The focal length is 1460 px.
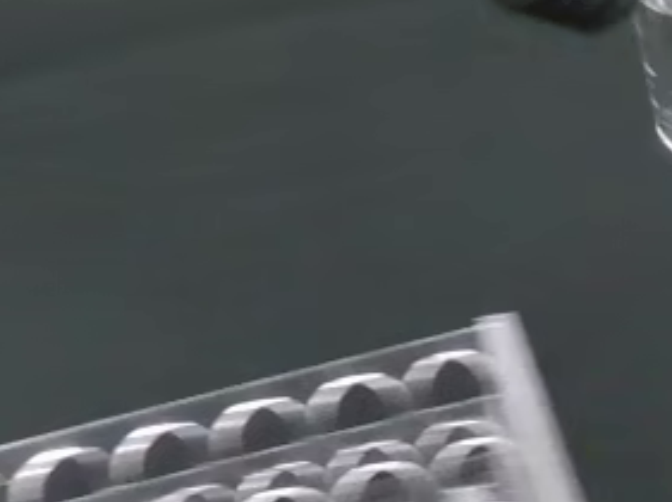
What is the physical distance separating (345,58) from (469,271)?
0.10 m

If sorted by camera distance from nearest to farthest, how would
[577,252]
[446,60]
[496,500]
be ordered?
[496,500] < [577,252] < [446,60]

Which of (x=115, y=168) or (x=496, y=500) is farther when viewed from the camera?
(x=115, y=168)

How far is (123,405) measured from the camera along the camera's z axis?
17.36 inches

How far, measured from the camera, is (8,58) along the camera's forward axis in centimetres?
53.0

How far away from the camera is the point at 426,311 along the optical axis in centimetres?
44.8

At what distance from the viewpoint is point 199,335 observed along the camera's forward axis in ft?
1.48

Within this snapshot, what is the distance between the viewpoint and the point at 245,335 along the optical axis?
1.478 ft

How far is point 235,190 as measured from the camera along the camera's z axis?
1.586ft

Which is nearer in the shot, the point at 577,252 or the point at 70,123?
the point at 577,252

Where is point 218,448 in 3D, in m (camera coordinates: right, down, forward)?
(-0.033, 0.057, 0.426)

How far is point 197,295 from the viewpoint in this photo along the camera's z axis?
46.1cm

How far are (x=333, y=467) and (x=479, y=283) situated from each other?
7.6 cm

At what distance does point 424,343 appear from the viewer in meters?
0.44

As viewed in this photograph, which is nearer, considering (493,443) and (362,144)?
(493,443)

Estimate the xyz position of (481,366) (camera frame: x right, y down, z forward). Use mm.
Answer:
(43, 34, 432)

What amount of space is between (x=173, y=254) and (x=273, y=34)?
9.9cm

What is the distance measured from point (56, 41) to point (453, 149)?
154 millimetres

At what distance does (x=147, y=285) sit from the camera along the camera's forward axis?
465mm

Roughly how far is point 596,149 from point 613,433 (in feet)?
0.34

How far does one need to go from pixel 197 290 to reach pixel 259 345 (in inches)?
1.17

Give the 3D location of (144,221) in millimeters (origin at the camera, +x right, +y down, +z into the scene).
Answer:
(-62, -10, 481)

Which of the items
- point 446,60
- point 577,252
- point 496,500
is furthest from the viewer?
point 446,60
